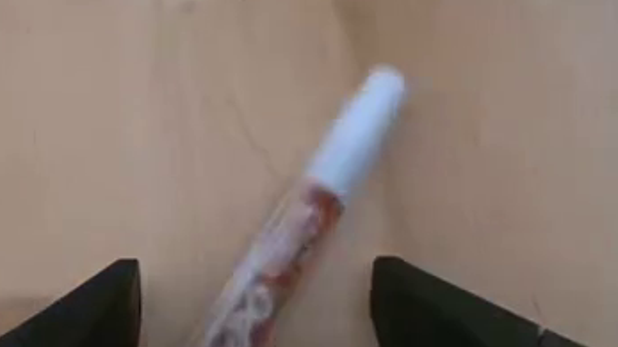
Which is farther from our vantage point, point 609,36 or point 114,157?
point 609,36

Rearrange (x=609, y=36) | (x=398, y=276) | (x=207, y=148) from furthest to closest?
(x=609, y=36) > (x=207, y=148) > (x=398, y=276)

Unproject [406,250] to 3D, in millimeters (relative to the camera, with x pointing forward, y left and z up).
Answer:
(118, -19, -15)

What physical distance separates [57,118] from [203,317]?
0.179 feet

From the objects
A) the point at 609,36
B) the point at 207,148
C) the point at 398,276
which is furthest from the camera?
the point at 609,36

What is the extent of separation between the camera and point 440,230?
121 millimetres

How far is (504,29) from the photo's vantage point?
0.141 metres

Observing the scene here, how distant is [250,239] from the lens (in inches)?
4.55

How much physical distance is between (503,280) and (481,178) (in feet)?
0.069

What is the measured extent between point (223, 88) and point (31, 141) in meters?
0.044

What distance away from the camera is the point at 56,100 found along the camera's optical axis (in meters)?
0.122

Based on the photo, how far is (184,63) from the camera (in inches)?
5.09

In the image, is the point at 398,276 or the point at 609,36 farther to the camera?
the point at 609,36

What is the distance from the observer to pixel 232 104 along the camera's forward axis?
0.415 feet

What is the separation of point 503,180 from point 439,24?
4.0cm

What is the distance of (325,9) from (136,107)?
0.164 feet

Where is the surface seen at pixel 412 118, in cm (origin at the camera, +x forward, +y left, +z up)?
(13.0, -2.1, 1.2)

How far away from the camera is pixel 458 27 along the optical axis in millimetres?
140

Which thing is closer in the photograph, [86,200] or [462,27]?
[86,200]

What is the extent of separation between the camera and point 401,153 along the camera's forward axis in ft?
0.414

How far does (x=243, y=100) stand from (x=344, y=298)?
0.048 meters

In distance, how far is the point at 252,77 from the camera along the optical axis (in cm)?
13.0

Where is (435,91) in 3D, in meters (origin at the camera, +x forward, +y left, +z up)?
(0.133, -0.027, 0.018)
